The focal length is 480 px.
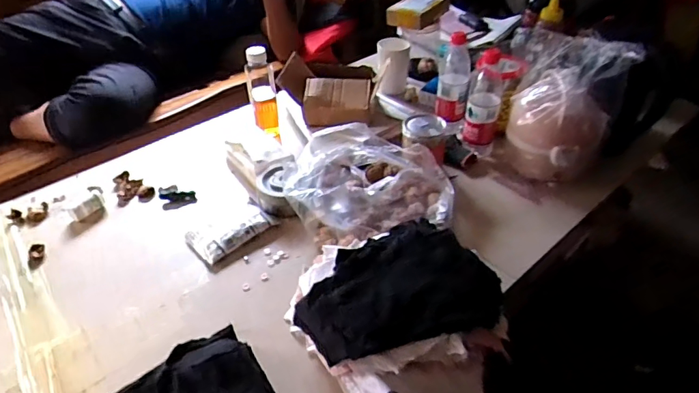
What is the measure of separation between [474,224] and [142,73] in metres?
0.963

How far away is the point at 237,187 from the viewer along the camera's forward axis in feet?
3.039

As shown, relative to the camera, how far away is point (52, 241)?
0.831m

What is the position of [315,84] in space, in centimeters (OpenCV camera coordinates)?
(-7.1, -23.6, 100.4)

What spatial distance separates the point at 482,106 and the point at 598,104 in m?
0.202

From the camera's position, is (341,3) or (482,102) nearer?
(482,102)

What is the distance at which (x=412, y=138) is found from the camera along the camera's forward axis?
2.836 feet

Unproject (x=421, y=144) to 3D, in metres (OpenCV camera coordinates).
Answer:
(0.128, -0.092, 0.842)

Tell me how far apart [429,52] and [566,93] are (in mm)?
468

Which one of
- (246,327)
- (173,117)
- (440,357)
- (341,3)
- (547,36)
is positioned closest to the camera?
(440,357)

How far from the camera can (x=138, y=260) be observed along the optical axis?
802 mm

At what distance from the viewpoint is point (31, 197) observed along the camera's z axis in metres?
0.910

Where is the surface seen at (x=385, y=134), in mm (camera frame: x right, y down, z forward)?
(72, -125, 959)

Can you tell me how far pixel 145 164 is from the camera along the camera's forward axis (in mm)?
992

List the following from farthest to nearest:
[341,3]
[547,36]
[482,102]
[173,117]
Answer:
[341,3]
[173,117]
[482,102]
[547,36]

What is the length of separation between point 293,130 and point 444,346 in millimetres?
656

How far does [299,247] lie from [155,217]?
27.8cm

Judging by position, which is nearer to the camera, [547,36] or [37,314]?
[37,314]

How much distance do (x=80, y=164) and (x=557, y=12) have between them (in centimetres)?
120.2

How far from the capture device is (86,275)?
780mm

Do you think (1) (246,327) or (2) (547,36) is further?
(2) (547,36)

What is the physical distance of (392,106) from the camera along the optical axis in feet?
3.501

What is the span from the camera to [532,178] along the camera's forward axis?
2.898 ft
